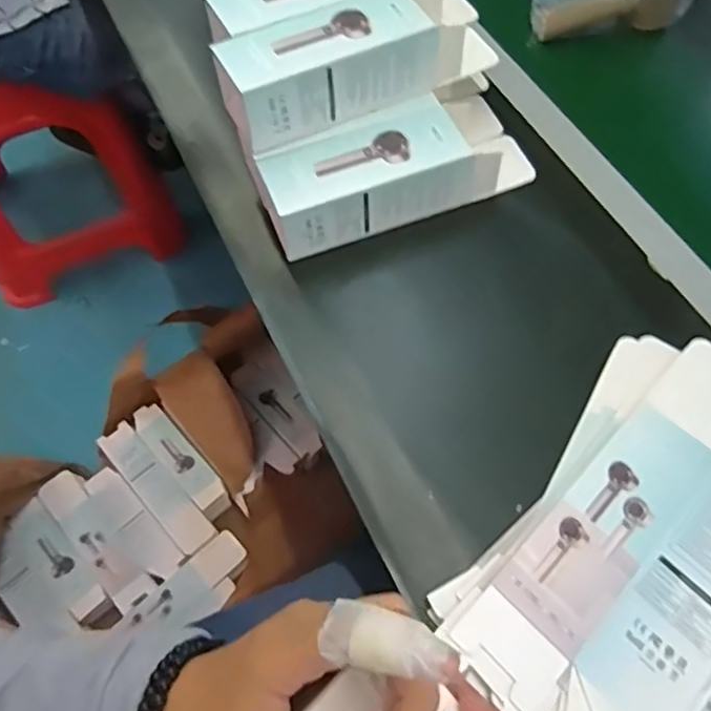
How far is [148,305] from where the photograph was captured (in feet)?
4.663

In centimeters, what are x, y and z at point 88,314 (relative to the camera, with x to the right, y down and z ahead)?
(-58.2, -9.3, 140.9)

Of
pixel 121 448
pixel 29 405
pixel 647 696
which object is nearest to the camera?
pixel 647 696

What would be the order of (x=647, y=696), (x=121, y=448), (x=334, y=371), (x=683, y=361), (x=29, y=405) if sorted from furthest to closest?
1. (x=29, y=405)
2. (x=121, y=448)
3. (x=334, y=371)
4. (x=683, y=361)
5. (x=647, y=696)

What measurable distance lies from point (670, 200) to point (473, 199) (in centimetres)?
29.8

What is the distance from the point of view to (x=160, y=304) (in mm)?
1424

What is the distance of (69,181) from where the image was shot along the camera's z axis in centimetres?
150.6

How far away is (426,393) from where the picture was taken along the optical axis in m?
0.481

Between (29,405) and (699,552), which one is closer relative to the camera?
(699,552)

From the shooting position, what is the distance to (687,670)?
1.129 ft

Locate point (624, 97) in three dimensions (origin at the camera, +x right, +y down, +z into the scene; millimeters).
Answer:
(308, -297, 681)

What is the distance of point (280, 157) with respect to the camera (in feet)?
1.581

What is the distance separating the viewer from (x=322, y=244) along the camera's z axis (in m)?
0.502

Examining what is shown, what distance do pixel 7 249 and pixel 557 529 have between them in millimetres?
1254

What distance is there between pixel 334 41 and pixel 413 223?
154 millimetres

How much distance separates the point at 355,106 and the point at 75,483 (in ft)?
2.893

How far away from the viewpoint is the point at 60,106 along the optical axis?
104.9 cm

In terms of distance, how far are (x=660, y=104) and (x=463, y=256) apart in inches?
13.80

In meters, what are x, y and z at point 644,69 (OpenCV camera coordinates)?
(0.321, -0.318, 0.657)

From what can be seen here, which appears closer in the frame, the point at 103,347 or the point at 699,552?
the point at 699,552

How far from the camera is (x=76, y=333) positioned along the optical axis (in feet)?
4.643

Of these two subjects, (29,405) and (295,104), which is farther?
(29,405)

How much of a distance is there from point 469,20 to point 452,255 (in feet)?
0.764
